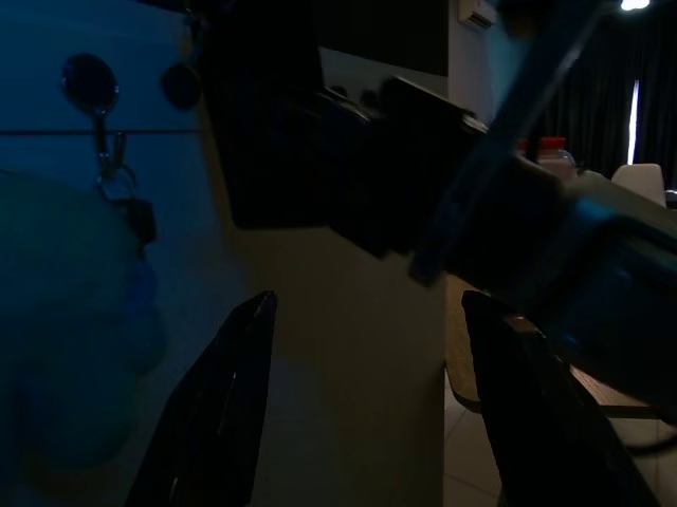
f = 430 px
Please tell me the depth of point (46, 22) as seen from the camera. Answer in mm.
=> 143mm
how far apart point (78, 126) and point (101, 185)
Answer in mm.
=> 23mm
Estimate how far from the lens point (36, 143) is. Answer in mm.
=> 145mm
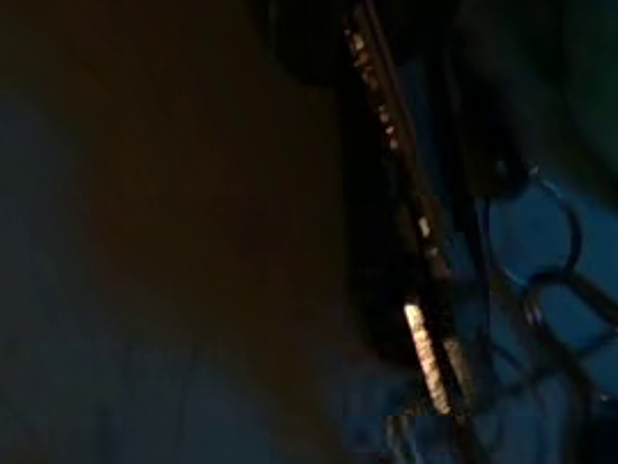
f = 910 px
Please tell me the depth of point (118, 246) as seen from the camera. Answer in mm.
=> 129mm
how far apart point (118, 246) and point (570, 272)
Answer in mm.
=> 78mm
Estimate how far from the lens point (504, 384) is. Answer in mm.
=> 146mm
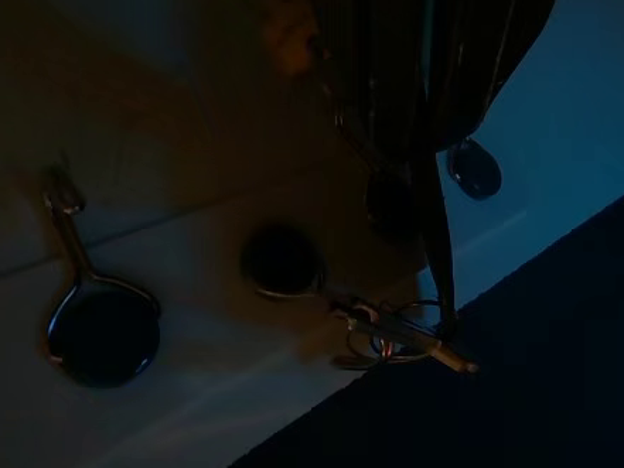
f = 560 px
Please tell me the depth of point (43, 304) as seen from the camera. Answer in mm.
=> 108mm
how far apart point (43, 304) and point (385, 68)
Answer in mm.
=> 76mm
Estimate how far from the lens point (279, 320) is. Answer in mm.
=> 121mm
